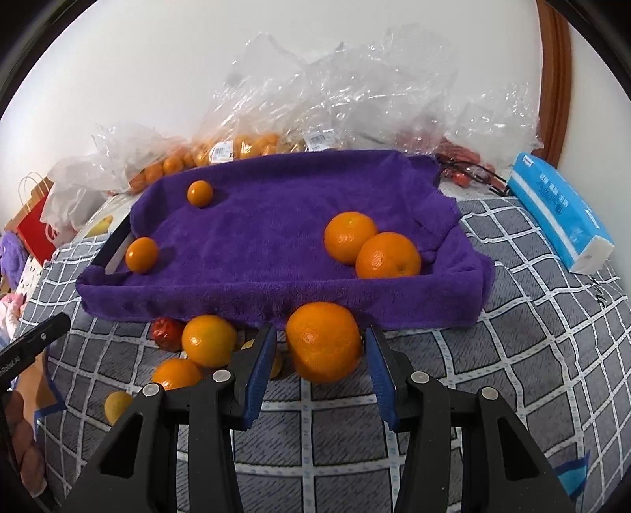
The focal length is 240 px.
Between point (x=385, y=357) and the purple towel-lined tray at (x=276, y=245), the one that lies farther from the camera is the purple towel-lined tray at (x=276, y=245).
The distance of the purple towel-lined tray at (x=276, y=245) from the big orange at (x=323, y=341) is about 4.5in.
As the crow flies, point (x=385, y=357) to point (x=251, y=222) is 7.2in.
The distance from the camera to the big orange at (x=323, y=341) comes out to 4.1in.
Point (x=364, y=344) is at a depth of 4.6in.
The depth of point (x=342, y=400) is 4.6in.
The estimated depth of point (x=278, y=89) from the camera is 11.8in.
